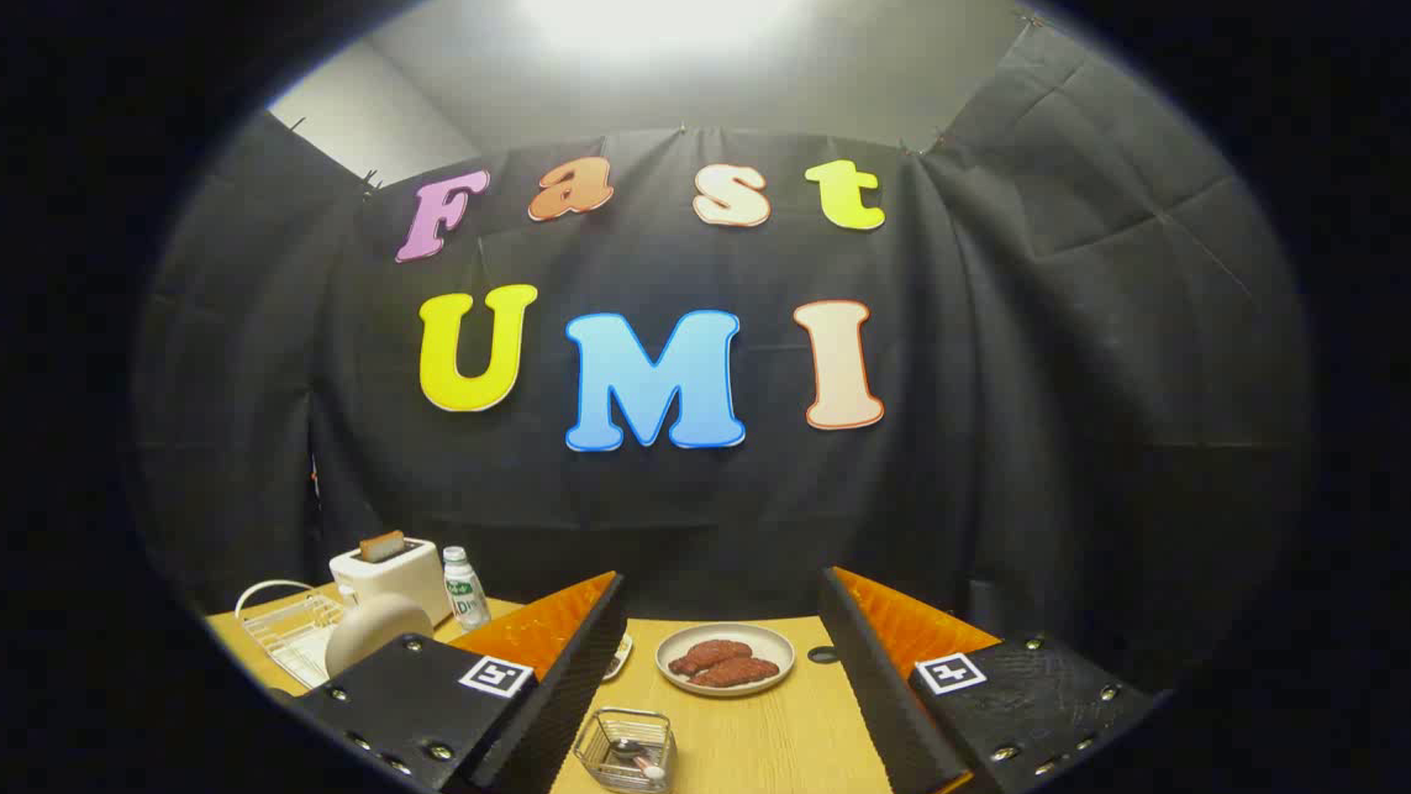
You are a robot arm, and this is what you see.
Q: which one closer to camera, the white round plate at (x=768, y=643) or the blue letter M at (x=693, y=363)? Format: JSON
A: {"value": "white round plate"}
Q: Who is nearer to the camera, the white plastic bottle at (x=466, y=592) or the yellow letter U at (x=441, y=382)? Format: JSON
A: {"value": "white plastic bottle"}
